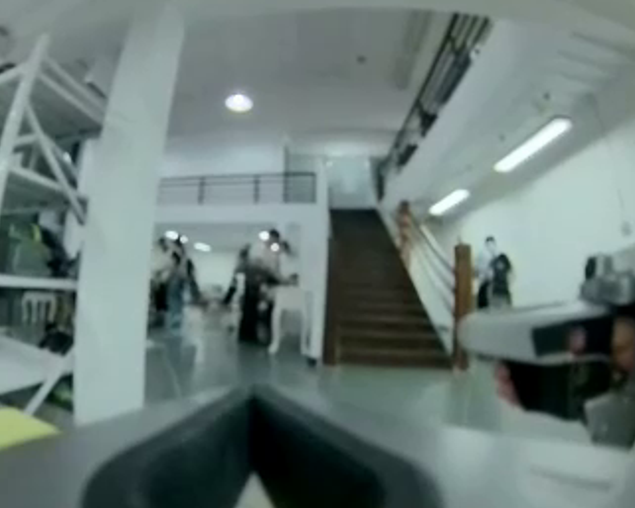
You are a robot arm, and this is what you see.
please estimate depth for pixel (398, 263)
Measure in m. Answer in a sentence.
Along the camera's viewing axis, pixel (398, 263) is 4.667 metres out.
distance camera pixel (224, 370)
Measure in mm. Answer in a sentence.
The distance from the camera to pixel (224, 370) is 2511 millimetres.
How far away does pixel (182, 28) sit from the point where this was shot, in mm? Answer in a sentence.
The range from the camera to pixel (182, 28) is 1432 millimetres.
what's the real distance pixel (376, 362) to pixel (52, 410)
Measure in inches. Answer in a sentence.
As the crow flies, pixel (376, 362) to pixel (52, 410) is 109.1 inches.
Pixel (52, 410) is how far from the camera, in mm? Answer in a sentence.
The depth of pixel (52, 410) is 1090 millimetres.
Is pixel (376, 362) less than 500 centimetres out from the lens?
yes
